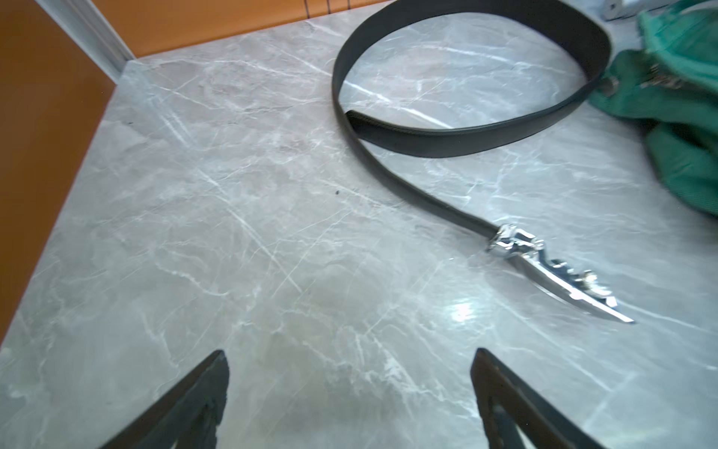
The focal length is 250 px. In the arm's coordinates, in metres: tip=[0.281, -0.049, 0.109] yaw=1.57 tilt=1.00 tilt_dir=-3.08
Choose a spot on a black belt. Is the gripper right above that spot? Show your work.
Black belt: pixel (552, 17)
Going straight down, the gripper lands at: (365, 368)
Gap right in the picture ≈ 0.240 m
Gap up in the picture ≈ 0.348 m
Picture right, in the arm's axes = (cos(yaw), sin(yaw)) = (cos(1.57), sin(1.57)) = (0.001, 1.000)
Picture up, in the arm's axes = (-sin(yaw), cos(yaw)) = (-1.000, 0.001)
Move = gap right · picture right + gap up · picture up = 0.240 · (0.001, 1.000) + 0.348 · (-1.000, 0.001) = (-0.348, 0.240) m
Target = tip + move = (0.281, -0.049) + (-0.348, 0.240) = (-0.067, 0.191) m
Length of the move = √((-0.348)² + 0.240²) = 0.423 m
Lined up (within 0.02 m)? 0.423 ≥ 0.02, so no
